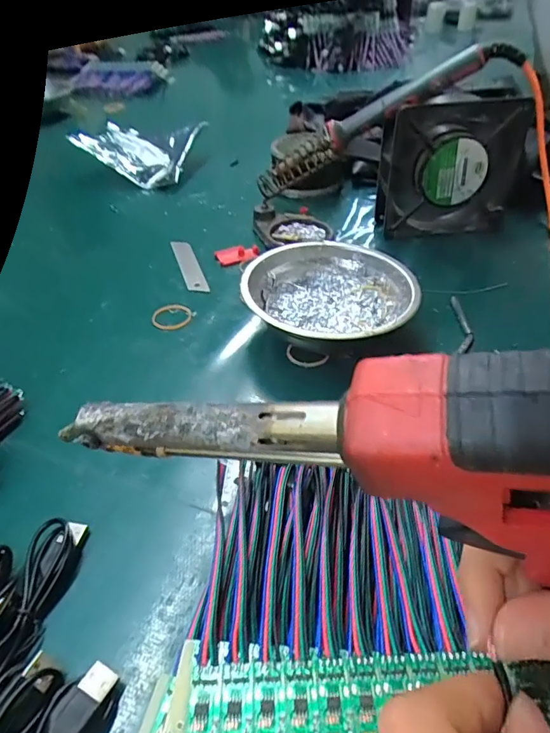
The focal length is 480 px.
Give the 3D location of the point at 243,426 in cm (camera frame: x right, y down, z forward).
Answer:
(-0.8, 1.6, 12.4)

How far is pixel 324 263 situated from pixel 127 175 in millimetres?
374

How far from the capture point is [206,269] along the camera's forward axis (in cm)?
45.3

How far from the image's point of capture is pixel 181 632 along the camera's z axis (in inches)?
8.64

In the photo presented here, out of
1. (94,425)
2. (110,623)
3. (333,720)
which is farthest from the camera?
(110,623)

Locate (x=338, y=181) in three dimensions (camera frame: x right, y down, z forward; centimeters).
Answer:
(8.0, -23.3, 60.3)

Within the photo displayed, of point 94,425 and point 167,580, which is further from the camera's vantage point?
point 167,580

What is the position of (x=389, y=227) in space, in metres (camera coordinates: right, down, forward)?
(0.114, -0.139, 0.475)

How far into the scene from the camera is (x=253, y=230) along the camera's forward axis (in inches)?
20.13

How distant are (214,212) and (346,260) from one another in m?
0.227

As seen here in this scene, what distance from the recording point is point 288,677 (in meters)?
0.183

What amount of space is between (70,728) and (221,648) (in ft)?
0.205

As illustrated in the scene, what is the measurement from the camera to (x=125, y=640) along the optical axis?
0.715 ft

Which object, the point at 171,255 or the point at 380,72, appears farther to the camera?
the point at 380,72

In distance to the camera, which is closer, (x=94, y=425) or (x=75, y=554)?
(x=94, y=425)

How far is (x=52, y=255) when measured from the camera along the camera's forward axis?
497mm

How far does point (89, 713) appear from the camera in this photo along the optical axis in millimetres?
189

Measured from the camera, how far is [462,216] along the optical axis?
0.478 metres

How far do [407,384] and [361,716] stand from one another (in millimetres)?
139

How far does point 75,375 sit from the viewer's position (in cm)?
35.4

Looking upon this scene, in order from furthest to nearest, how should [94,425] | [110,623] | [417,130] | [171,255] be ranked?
[171,255] > [417,130] > [110,623] > [94,425]

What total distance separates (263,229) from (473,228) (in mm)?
213

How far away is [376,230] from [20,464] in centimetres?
40.3
